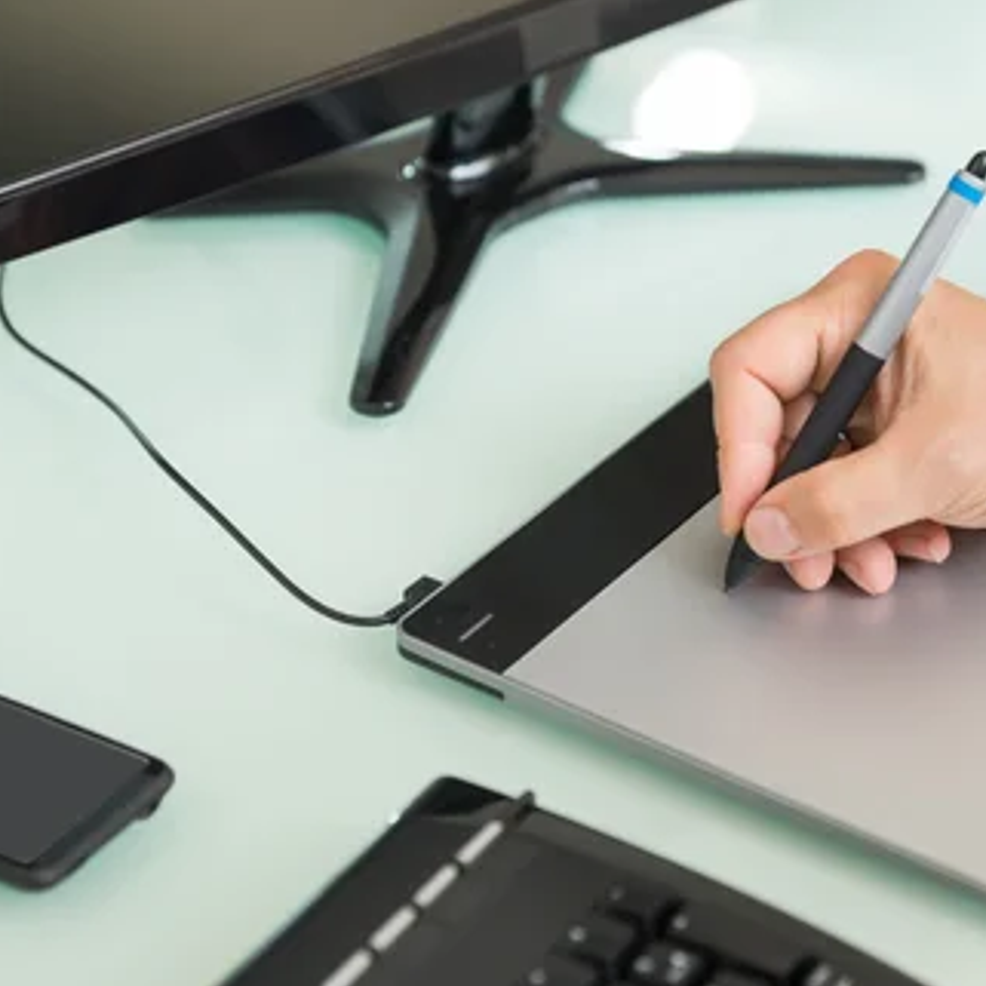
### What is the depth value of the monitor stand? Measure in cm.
112.5 centimetres

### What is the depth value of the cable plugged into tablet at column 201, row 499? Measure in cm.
97.7 centimetres

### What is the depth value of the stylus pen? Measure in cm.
93.3 centimetres

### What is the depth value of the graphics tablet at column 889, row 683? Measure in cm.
89.3 centimetres

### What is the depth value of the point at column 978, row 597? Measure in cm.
92.6 centimetres

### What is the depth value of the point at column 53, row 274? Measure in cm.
109.9 centimetres

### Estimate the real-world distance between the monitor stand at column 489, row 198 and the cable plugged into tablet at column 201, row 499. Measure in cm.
20.2 centimetres

